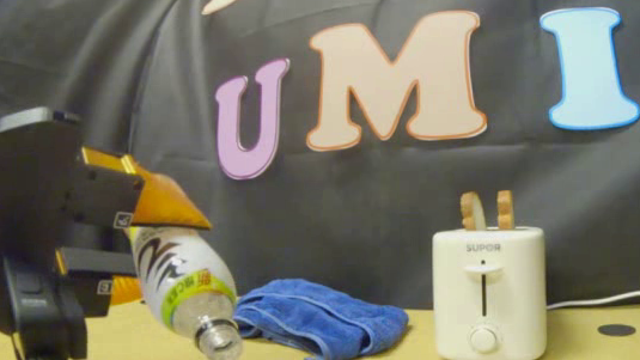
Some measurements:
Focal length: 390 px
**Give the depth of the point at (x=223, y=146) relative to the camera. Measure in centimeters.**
109.6 centimeters

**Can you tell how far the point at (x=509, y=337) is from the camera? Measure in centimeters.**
35.1 centimeters

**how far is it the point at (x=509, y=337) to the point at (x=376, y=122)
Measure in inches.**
23.3 inches

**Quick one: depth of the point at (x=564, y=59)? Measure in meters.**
0.630 meters

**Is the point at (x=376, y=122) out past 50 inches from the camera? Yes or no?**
no

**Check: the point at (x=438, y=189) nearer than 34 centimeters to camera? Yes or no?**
no

